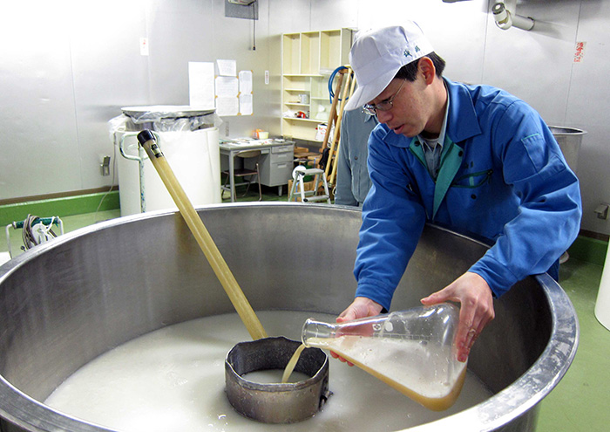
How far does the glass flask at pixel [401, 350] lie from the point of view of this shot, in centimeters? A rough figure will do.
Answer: About 140 centimeters
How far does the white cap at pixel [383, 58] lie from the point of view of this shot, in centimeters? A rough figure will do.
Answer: About 155 centimeters
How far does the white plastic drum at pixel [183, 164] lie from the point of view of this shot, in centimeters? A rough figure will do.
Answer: About 420 centimeters
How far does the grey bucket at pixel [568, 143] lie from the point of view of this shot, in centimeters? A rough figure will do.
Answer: About 344 centimeters
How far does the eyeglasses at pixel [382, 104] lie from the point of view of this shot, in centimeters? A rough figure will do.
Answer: About 160 centimeters
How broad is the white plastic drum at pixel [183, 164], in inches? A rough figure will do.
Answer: About 26 inches
